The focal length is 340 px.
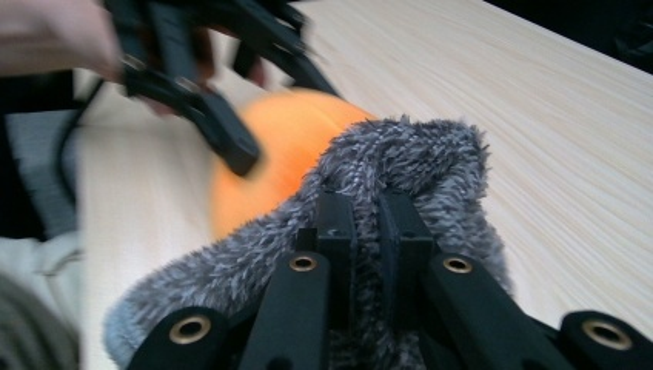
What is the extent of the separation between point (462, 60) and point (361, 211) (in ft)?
1.295

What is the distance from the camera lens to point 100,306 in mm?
194

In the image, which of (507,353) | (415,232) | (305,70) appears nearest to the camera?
(507,353)

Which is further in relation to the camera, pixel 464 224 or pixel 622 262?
pixel 622 262

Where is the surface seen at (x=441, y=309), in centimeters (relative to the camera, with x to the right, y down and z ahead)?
(2.1, 2.3, 6.2)

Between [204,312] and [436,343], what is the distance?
0.143 ft

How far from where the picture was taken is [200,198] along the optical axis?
0.828 feet

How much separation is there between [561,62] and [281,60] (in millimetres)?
404

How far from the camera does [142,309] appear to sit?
7.7 centimetres

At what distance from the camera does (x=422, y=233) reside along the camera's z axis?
0.240 feet

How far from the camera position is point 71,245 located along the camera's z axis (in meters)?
0.309

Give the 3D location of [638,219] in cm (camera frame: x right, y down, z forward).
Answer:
(23.1, 2.6, 24.6)

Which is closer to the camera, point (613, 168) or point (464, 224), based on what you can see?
point (464, 224)

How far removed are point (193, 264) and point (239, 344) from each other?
2.7 centimetres

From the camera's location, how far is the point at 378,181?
98 millimetres

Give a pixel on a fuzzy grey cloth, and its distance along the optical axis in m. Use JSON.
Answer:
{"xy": [408, 154], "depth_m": 0.100}

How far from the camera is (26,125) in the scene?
1.355m

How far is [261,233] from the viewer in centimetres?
8.9
